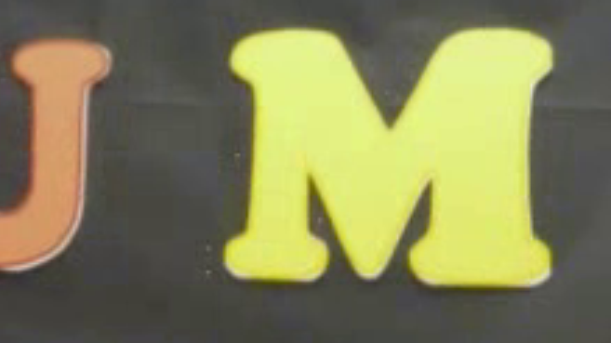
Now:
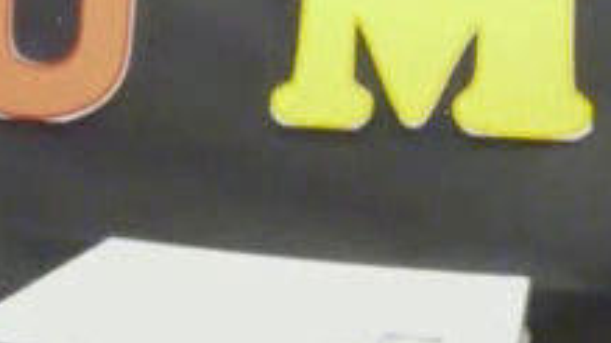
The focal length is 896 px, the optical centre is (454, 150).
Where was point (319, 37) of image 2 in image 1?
[272, 188]
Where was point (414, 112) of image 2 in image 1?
[370, 263]
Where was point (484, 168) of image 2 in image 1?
[443, 317]
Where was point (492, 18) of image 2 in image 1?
[446, 165]
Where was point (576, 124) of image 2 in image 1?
[534, 269]
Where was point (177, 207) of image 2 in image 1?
out of view
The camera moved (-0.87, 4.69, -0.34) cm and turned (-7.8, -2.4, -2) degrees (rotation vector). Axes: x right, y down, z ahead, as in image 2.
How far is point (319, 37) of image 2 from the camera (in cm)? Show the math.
Match in image 1: (272, 188)
Lens distortion: too large to triangulate
Estimated depth ≈ 100.5 cm
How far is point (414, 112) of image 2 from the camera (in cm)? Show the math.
Match in image 1: (370, 263)
Lens distortion: too large to triangulate
Estimated depth ≈ 100.3 cm
